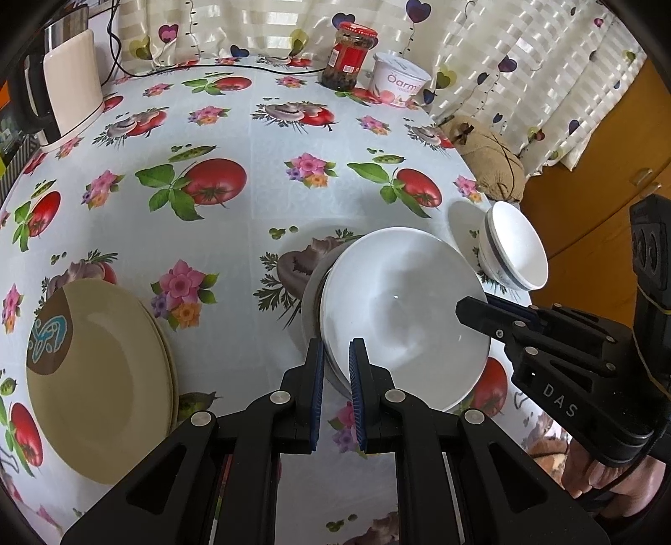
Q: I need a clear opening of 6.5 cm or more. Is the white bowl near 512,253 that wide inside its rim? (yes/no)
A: yes
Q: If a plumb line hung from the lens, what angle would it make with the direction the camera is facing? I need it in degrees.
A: roughly 30°
